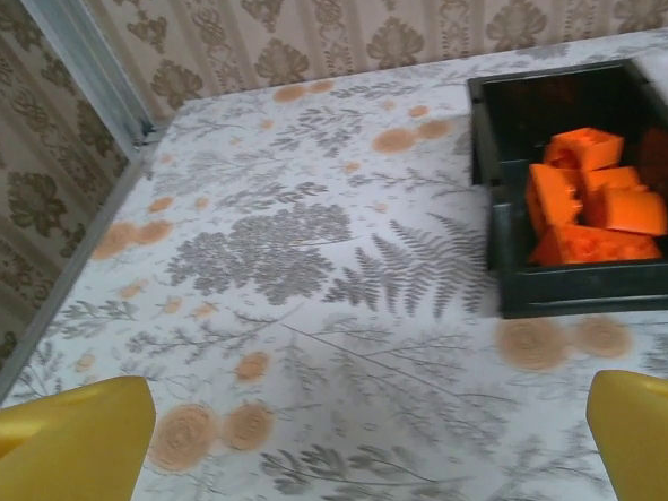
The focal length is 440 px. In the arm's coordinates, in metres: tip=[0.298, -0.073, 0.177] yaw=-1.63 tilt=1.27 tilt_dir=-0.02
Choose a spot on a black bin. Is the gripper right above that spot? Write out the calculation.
Black bin: at (523, 108)
Where the gripper would land: below the image
Offset right in the image ≈ 0.111 m
Offset up in the image ≈ 0.268 m
Image right, in the arm's axes = (cos(yaw), sin(yaw)) = (cos(-1.63), sin(-1.63)) = (-0.059, -0.998)
Image up, in the arm's axes = (-sin(yaw), cos(yaw)) = (0.998, -0.059)
Move = offset right × image right + offset up × image up = 0.111 × (-0.059, -0.998) + 0.268 × (0.998, -0.059) = (0.261, -0.127) m
New position = tip + move = (0.298, -0.073) + (0.261, -0.127) = (0.559, -0.200) m
Length of the move = √(0.261² + (-0.127)²) = 0.290 m
Lined up (within 0.02 m)? 0.290 ≥ 0.02, so no
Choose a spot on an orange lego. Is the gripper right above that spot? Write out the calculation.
Orange lego: at (584, 149)
Where the gripper would land: below the image
Offset right in the image ≈ 0.139 m
Offset up in the image ≈ 0.214 m
Image right, in the arm's axes = (cos(yaw), sin(yaw)) = (cos(-1.63), sin(-1.63)) = (-0.059, -0.998)
Image up, in the arm's axes = (-sin(yaw), cos(yaw)) = (0.998, -0.059)
Move = offset right × image right + offset up × image up = 0.139 × (-0.059, -0.998) + 0.214 × (0.998, -0.059) = (0.205, -0.151) m
New position = tip + move = (0.298, -0.073) + (0.205, -0.151) = (0.503, -0.224) m
Length of the move = √(0.205² + (-0.151)²) = 0.255 m
Lined up (within 0.02 m)? 0.255 ≥ 0.02, so no
